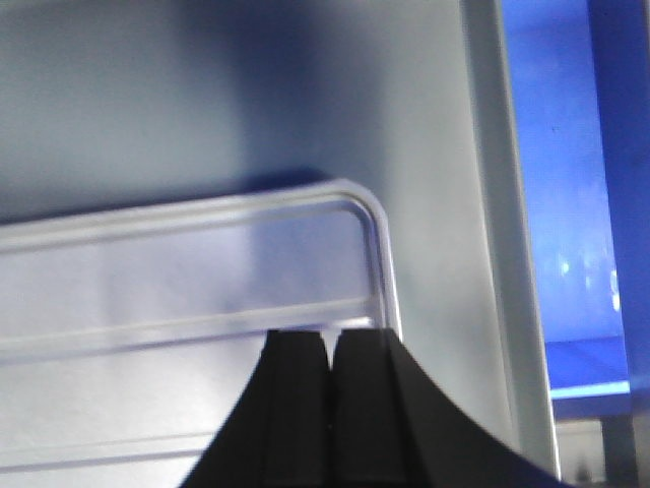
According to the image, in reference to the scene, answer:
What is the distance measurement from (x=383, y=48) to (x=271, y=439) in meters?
0.149

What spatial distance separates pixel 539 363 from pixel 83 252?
6.49 inches

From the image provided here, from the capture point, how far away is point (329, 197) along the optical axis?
0.168 m

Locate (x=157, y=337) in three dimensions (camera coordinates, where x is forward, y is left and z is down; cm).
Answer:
(17.6, 5.9, 3.9)

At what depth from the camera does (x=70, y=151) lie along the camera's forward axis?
19.0cm

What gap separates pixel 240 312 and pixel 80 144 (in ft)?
0.294

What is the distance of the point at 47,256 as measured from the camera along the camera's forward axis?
17.6 cm

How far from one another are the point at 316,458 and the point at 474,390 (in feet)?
0.420

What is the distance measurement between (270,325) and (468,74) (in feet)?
0.377

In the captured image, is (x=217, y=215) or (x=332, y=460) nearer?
(x=332, y=460)

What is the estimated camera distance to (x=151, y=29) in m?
0.190

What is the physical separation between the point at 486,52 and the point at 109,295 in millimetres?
159

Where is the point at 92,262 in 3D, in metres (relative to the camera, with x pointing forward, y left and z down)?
(0.176, 0.082, 0.013)

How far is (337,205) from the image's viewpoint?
0.551 feet

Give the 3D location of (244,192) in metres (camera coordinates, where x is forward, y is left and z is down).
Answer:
(0.185, 0.030, -0.013)

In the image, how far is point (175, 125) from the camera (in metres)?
0.188

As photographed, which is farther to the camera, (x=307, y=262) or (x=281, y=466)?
(x=307, y=262)

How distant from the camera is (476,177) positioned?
182mm

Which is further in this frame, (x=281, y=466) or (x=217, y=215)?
(x=217, y=215)

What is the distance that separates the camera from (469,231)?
7.19 inches

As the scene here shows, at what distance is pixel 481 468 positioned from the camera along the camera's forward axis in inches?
2.54
